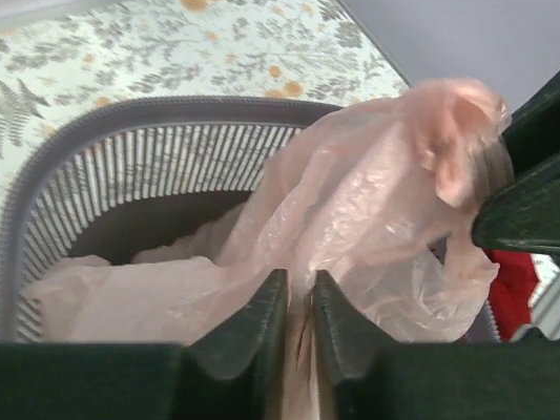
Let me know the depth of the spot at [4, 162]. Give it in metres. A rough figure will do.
About 0.51 m from the camera.

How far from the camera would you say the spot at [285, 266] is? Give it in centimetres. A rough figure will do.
About 15 cm from the camera.

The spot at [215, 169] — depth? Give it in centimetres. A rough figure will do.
Estimated at 32 cm.

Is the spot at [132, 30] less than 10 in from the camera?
No

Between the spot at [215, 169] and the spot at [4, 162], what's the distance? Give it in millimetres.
Somewhere around 320 mm.

